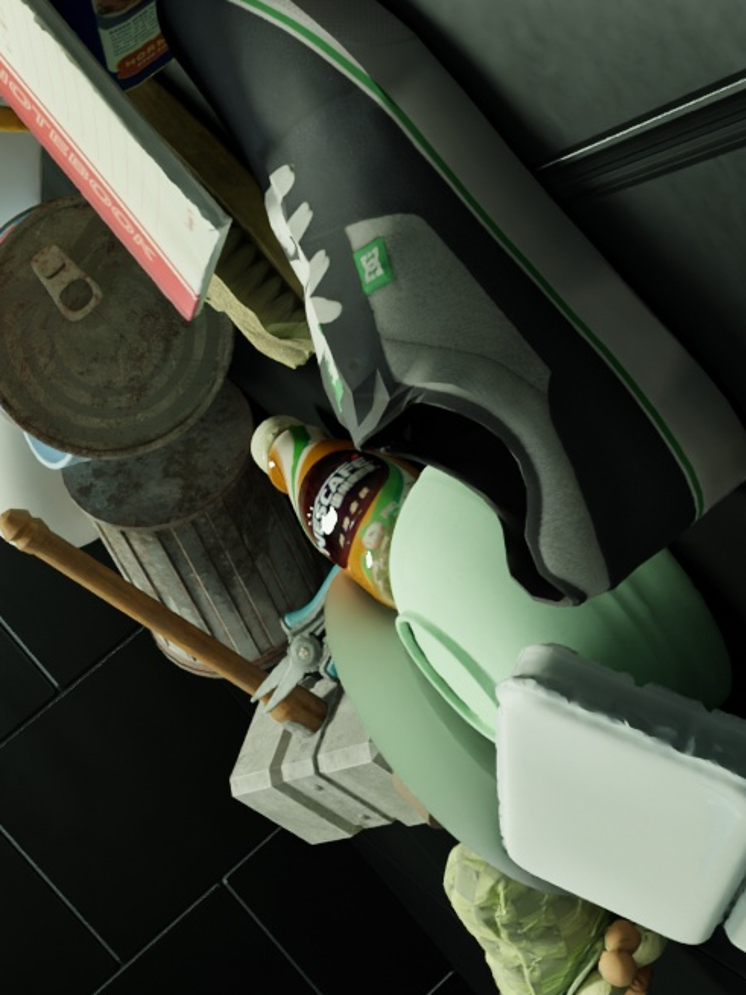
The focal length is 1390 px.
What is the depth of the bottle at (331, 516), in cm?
68.3
